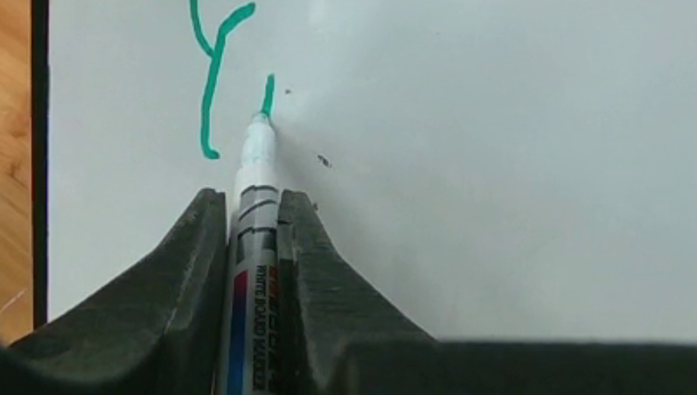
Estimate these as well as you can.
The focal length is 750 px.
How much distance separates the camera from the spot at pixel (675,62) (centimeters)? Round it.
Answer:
15 centimeters
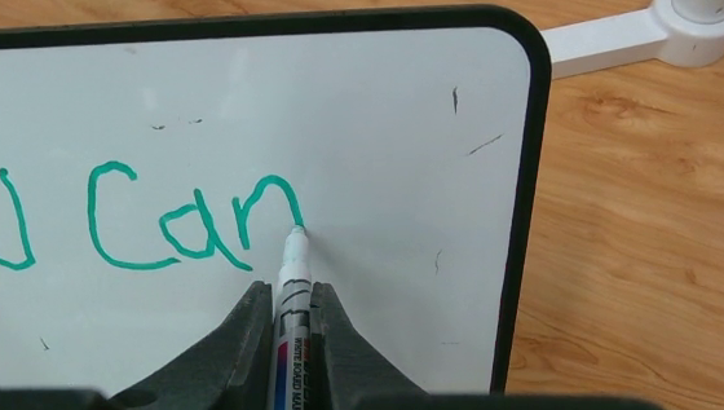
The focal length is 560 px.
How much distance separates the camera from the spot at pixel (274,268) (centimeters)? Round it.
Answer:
20 centimeters
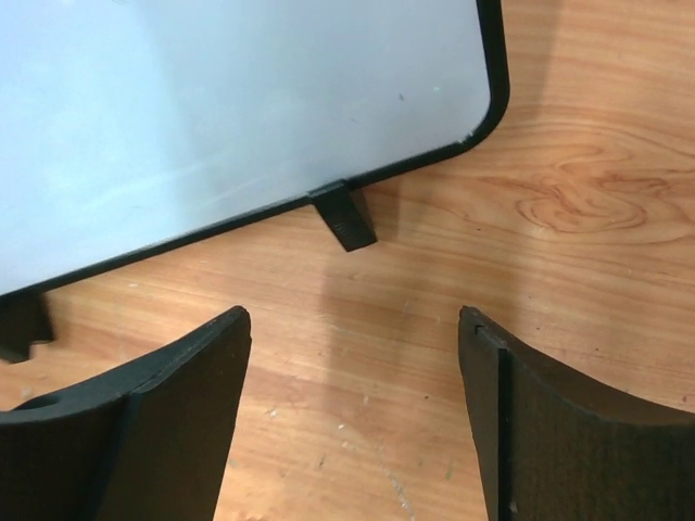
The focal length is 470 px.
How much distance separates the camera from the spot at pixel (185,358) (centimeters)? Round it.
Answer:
10 centimeters
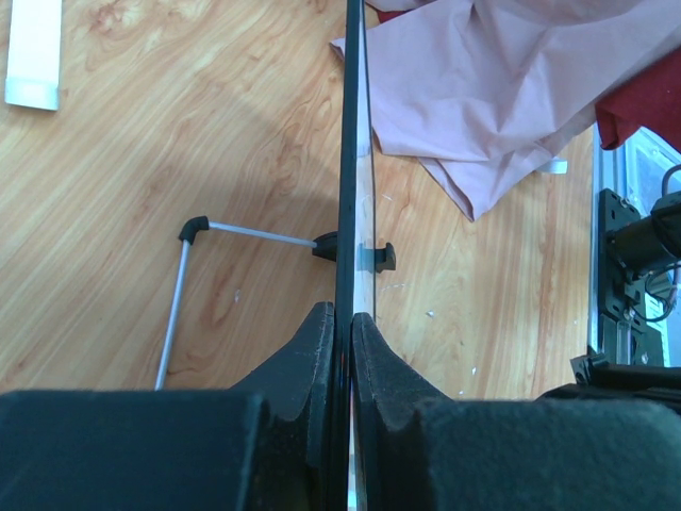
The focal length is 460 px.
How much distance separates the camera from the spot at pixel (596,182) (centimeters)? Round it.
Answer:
63 centimeters
